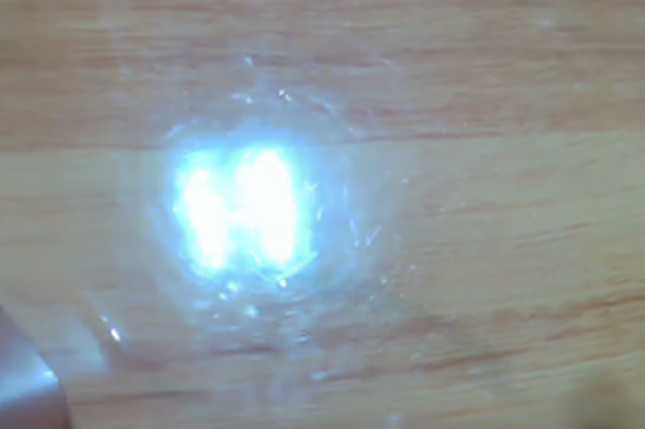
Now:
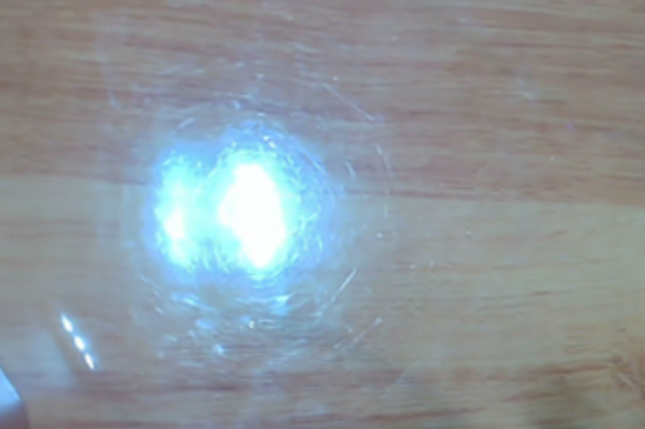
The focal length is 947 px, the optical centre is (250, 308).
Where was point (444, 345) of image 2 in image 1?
[480, 288]
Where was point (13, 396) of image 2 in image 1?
[49, 374]
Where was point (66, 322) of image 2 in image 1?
[94, 296]
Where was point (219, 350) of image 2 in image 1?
[251, 311]
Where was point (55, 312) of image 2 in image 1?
[82, 286]
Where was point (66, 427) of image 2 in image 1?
[104, 402]
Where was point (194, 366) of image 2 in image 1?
[227, 330]
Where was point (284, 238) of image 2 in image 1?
[308, 193]
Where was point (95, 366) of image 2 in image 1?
[127, 339]
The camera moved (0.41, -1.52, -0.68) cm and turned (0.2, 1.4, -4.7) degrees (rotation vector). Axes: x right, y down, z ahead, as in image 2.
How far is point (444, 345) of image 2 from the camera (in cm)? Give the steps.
In image 1: (480, 288)
Lens distortion: small
Without the rotation = (480, 288) rotated by (-0.2, -1.4, 4.7) degrees = (456, 309)
Parallax in y = 309 - 345 = -36 px
Pixels from centre = 309 - 308 = 1 px
Depth = (focal length * move down - pixels from centre * move ahead) / parallax = (947 * (-1.52) - 1 * (-0.68)) / (-36) = (-1439.44 - (-0.68)) / (-36) = -1438.76 / (-36) = 40.0 cm
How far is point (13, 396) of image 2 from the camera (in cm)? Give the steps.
In image 1: (49, 374)
Lens distortion: small
Without the rotation = (49, 374) rotated by (-0.2, -1.4, 4.7) degrees = (20, 360)
Parallax in y = 360 - 396 = -36 px
Pixels from centre = 360 - 308 = 52 px
Depth = (focal length * move down - pixels from centre * move ahead) / parallax = (947 * (-1.52) - 52 * (-0.68)) / (-36) = (-1439.44 - (-35.36)) / (-36) = -1404.08 / (-36) = 39.0 cm
